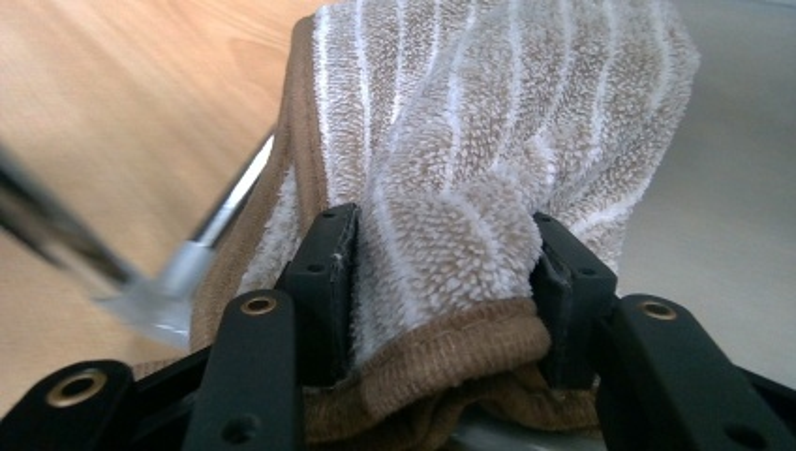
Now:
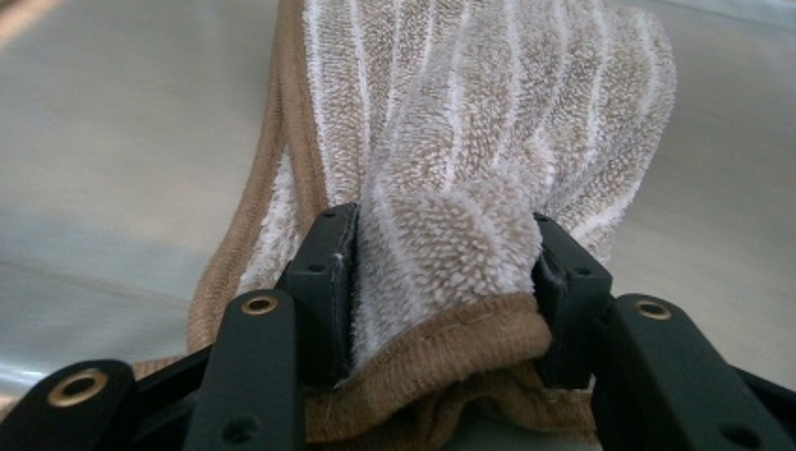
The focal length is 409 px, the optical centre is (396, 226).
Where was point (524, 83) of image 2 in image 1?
moved
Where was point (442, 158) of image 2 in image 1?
moved
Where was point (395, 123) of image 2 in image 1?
moved
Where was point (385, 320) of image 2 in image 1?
moved
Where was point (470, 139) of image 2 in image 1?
moved
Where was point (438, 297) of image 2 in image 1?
moved
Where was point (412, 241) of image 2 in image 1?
moved
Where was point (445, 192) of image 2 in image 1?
moved
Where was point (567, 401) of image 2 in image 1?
moved
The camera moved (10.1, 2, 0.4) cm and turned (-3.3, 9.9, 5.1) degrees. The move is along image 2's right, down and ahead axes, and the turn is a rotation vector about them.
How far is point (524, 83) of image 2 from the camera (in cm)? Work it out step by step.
In image 1: it moved, so can't triangulate
Depth by eye ≈ 11.1 cm
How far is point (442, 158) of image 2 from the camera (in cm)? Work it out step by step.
In image 1: it moved, so can't triangulate
Depth by eye ≈ 9.4 cm
